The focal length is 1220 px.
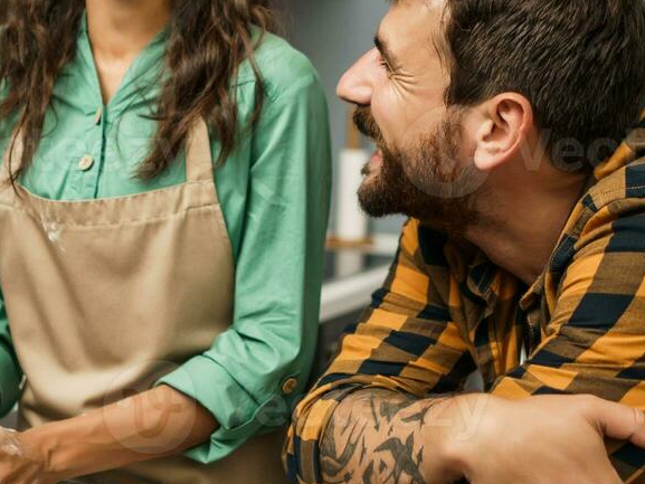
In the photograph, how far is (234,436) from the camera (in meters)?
1.36

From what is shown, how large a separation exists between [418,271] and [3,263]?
50 centimetres

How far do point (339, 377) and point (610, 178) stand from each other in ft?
1.12

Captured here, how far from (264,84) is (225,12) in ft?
0.41

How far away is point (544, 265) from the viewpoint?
1.22 metres

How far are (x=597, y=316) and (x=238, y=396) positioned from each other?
0.44m

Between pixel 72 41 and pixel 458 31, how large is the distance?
564mm

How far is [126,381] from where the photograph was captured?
1393 millimetres

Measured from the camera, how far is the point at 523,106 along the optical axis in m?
1.15

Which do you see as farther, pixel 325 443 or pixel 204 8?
pixel 204 8

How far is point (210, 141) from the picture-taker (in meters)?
1.39

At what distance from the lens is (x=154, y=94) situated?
1.42m

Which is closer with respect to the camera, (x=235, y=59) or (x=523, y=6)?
(x=523, y=6)

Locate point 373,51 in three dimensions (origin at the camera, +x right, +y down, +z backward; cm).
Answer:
(5, -19, -125)

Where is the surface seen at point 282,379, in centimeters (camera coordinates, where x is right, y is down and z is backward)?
(-5, 15, -136)

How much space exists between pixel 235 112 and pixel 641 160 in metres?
0.48

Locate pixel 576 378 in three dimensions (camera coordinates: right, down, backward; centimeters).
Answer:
(21, 11, -103)

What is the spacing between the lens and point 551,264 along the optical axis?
44.4 inches

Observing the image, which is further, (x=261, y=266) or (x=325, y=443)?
(x=261, y=266)

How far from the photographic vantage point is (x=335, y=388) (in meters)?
1.23

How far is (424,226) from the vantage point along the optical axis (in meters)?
1.30
